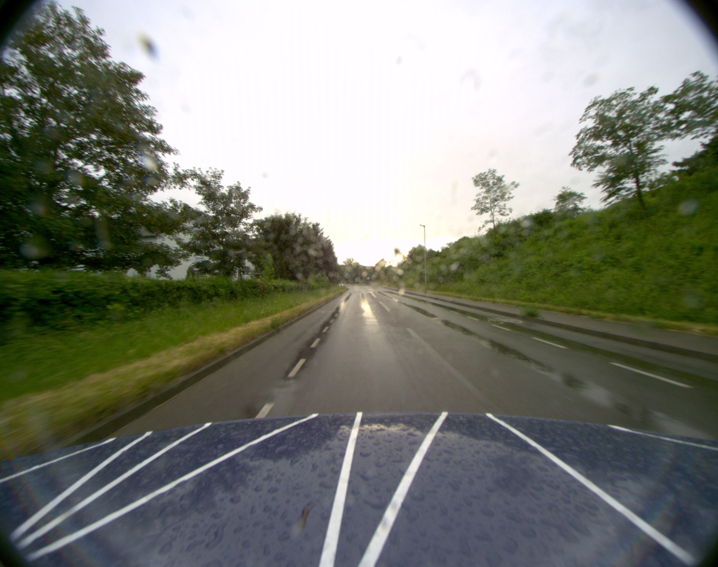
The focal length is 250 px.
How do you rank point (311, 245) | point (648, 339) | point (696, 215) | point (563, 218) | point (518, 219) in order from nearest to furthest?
point (648, 339)
point (696, 215)
point (563, 218)
point (518, 219)
point (311, 245)

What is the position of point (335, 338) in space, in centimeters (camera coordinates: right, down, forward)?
(-79, 162, 788)

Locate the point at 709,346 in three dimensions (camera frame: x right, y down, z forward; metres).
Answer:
(7.50, 1.28, 5.41)

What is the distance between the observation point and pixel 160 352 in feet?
16.4

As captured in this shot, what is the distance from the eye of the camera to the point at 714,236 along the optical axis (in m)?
8.91

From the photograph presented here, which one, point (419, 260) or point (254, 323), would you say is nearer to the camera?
point (254, 323)

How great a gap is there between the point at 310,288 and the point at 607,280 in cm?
2935

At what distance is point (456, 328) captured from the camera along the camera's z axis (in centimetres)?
865

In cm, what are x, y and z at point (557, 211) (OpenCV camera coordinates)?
(1864, -705, 2388)

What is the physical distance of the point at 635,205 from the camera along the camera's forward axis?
15.7 metres

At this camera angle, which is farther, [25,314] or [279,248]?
[279,248]

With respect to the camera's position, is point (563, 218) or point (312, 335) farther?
point (563, 218)

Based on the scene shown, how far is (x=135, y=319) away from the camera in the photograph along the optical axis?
26.9 ft

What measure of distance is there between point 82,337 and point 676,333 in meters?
14.6

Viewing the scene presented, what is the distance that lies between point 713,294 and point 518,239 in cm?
1792

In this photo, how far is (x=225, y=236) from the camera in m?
16.3

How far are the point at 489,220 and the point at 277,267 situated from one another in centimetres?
2289

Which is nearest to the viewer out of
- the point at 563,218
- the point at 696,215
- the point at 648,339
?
the point at 648,339

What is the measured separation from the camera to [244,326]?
844 cm

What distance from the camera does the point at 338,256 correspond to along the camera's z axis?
2489 inches

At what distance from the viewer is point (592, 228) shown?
17234mm

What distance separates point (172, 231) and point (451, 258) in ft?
92.4

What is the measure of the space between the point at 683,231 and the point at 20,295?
20914 millimetres
